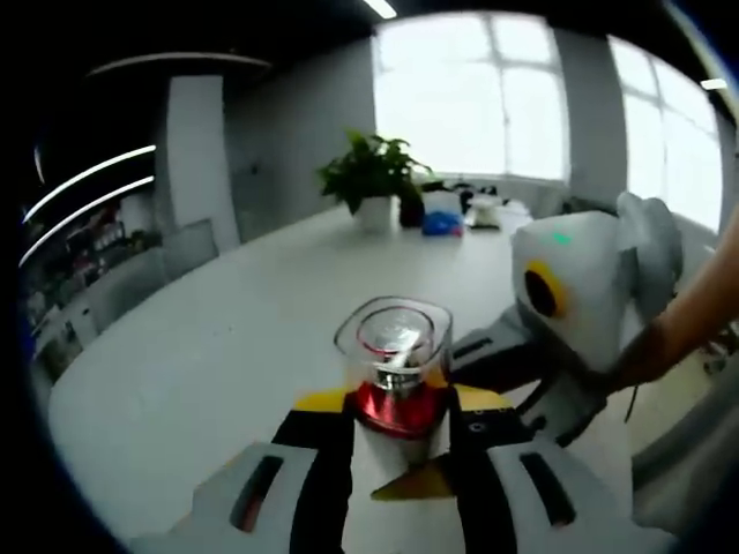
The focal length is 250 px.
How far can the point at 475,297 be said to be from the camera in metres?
0.416

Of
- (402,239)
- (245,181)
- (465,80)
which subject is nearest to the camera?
(402,239)

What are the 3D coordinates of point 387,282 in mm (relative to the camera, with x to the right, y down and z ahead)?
(-12, -4, 490)

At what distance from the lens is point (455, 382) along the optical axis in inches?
5.46

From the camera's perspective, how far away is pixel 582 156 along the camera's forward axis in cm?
135.0

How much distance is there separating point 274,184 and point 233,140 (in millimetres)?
1013

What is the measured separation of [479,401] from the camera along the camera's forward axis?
9.1cm

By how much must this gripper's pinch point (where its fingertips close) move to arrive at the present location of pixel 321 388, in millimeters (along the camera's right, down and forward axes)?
(-81, 71, 135)

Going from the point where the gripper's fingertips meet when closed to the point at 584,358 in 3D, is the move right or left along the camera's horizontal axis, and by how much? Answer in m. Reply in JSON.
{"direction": "right", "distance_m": 0.079}

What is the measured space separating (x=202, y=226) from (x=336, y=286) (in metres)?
1.493

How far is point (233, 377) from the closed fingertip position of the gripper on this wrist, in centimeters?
26.9

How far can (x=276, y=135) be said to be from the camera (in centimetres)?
216.3

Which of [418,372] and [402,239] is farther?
[402,239]

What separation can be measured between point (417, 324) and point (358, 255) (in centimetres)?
56.6

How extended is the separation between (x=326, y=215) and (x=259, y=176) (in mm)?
1948

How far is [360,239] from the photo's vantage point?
2.567ft

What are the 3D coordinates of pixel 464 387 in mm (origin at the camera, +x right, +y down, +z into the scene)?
(34, 49, 107)

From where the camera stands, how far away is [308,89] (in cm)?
184.7

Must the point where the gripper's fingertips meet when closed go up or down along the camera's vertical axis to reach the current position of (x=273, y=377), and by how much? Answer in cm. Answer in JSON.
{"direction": "down", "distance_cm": 6.9}

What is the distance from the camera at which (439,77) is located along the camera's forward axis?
1.550 meters

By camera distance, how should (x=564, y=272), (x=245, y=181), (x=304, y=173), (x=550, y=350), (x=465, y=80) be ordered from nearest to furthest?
(x=564, y=272) → (x=550, y=350) → (x=465, y=80) → (x=304, y=173) → (x=245, y=181)

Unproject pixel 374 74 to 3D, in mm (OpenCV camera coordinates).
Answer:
(-176, -1965, 1666)

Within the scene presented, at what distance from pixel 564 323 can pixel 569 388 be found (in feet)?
0.125

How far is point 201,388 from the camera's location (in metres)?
0.240

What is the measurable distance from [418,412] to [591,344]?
0.075 m

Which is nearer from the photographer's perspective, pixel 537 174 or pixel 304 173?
pixel 537 174

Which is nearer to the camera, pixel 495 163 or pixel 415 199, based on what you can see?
pixel 415 199
